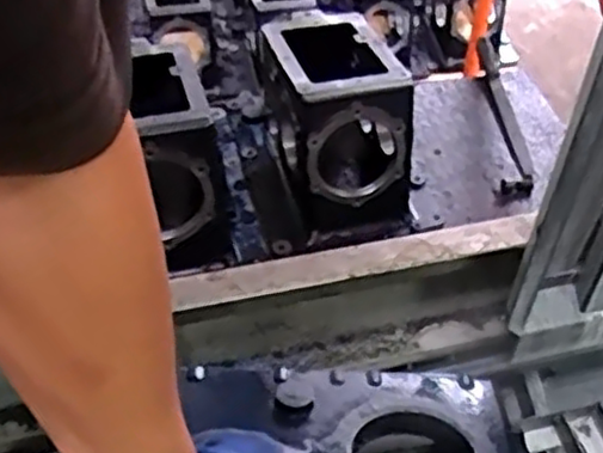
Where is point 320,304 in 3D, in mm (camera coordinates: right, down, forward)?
(20, 81, 803)

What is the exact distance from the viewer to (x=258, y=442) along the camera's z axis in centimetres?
45.3

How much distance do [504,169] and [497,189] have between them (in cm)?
4.1

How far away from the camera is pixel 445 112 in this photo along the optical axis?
1.401 metres

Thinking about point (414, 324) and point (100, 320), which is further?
point (414, 324)

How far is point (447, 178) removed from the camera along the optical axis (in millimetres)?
1304

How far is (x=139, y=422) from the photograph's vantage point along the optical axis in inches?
13.12

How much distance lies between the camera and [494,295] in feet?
2.778

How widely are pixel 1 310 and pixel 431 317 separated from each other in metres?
0.632

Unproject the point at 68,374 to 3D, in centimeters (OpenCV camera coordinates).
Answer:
(-9.0, 5.7, 30.0)

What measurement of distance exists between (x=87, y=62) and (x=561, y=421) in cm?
68.4

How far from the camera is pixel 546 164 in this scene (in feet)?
4.254

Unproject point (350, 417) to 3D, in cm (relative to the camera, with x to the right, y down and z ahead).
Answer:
(3.8, 14.9, 59.4)

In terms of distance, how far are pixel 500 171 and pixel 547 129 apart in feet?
0.468

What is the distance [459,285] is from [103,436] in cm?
56.3

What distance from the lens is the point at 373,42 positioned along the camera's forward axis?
1.192m

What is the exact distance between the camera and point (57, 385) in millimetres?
305

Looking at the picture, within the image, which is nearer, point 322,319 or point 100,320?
point 100,320

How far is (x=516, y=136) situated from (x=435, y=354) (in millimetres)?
635

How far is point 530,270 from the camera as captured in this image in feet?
2.307
